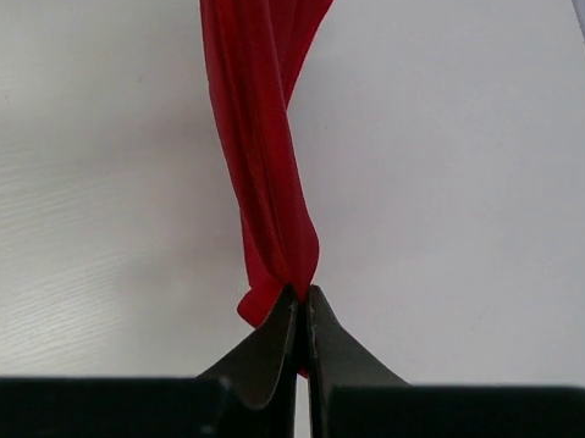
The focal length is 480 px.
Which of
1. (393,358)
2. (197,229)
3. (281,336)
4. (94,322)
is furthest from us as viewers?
(393,358)

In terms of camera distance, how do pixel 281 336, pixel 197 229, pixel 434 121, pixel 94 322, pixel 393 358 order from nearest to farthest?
pixel 281 336 → pixel 94 322 → pixel 197 229 → pixel 393 358 → pixel 434 121

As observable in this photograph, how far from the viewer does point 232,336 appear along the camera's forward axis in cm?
36.0

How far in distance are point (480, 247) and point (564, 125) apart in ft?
0.58

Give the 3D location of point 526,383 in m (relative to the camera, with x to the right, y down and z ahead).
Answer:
(0.222, 0.156, 0.438)

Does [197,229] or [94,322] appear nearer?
[94,322]

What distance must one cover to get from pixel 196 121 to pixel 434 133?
0.22 metres

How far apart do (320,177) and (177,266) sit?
0.14m

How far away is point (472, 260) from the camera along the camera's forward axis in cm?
43.7

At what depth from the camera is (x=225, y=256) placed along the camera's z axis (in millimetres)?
367

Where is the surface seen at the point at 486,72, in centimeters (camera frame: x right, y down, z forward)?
(19.4, -14.6, 47.4)

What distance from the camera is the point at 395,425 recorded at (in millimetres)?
31

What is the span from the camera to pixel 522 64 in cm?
49.1

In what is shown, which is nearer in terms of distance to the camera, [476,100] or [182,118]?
[182,118]

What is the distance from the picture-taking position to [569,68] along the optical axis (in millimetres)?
511

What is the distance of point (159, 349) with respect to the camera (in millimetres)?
343

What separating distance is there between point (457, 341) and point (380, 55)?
26.8 centimetres

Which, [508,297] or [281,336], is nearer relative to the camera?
[281,336]

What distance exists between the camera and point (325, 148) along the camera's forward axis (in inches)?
15.98

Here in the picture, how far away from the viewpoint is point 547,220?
0.47 metres

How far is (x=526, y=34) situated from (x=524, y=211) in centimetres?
19.0

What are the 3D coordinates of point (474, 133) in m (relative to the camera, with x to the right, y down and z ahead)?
(0.176, -0.082, 0.458)

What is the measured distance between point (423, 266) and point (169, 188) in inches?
8.86
